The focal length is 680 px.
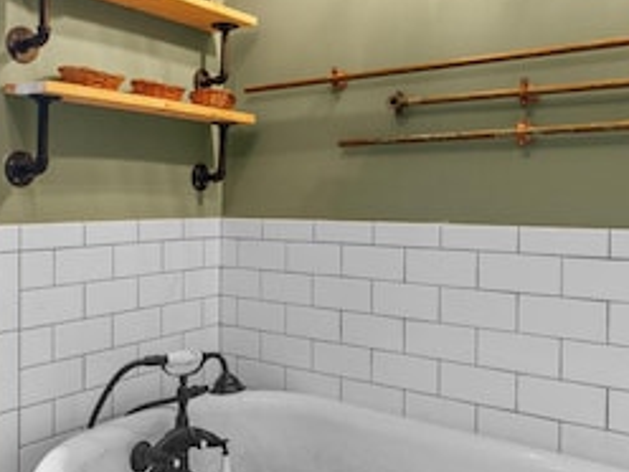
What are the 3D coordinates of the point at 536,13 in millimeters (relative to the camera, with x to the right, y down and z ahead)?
(503, -521, 1632)

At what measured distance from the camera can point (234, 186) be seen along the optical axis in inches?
83.5

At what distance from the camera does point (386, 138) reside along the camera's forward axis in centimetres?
184

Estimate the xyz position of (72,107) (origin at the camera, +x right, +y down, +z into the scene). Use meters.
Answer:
(-0.62, -0.32, 1.64)

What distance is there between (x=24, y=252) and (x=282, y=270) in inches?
30.3

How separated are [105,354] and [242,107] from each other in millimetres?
841

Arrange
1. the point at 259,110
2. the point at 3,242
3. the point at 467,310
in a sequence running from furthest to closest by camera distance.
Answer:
the point at 259,110 → the point at 467,310 → the point at 3,242

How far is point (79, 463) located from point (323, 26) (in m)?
1.30

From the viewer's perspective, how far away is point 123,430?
157 centimetres

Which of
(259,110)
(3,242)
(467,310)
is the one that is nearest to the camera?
(3,242)

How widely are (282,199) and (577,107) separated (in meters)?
0.82

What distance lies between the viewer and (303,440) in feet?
5.85

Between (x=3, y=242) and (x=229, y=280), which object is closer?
(x=3, y=242)

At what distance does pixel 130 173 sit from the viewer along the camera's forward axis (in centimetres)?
183

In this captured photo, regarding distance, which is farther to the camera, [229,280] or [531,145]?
[229,280]

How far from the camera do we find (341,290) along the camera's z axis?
6.32 feet

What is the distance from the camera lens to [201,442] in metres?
1.61

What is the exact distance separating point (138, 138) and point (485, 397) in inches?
43.6

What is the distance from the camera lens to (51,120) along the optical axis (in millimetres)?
1585

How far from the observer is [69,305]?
165cm

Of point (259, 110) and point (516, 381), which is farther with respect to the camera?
point (259, 110)

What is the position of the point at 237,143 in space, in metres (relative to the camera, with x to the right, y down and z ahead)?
(-0.25, -0.29, 2.11)

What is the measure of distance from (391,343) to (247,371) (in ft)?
1.61
